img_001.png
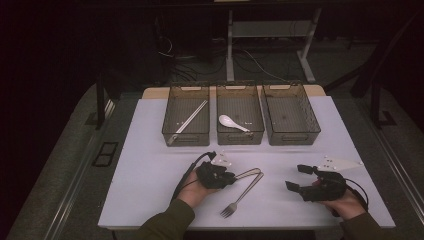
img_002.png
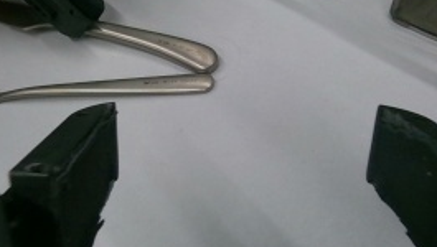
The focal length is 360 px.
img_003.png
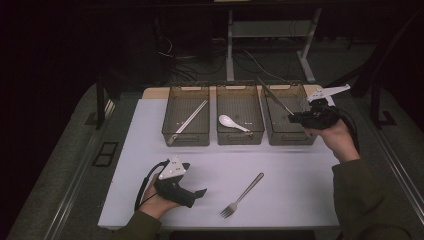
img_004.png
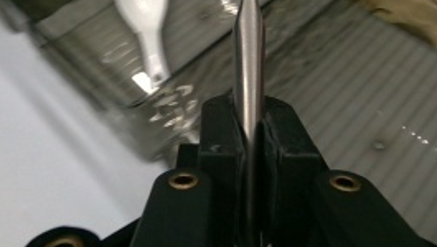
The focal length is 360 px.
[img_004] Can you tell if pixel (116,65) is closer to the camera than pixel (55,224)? no
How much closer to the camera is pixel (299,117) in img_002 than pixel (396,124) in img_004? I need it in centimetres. 9.0
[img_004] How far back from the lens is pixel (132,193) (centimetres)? 23.7
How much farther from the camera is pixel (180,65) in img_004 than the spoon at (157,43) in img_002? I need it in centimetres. 7.4
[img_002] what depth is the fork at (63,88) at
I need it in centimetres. 20.2
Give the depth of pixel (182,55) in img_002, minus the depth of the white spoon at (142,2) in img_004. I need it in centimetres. -9.2
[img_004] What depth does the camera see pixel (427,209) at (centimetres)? 23.6
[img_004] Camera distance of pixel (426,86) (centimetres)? 28.4
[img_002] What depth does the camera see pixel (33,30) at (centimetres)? 24.7
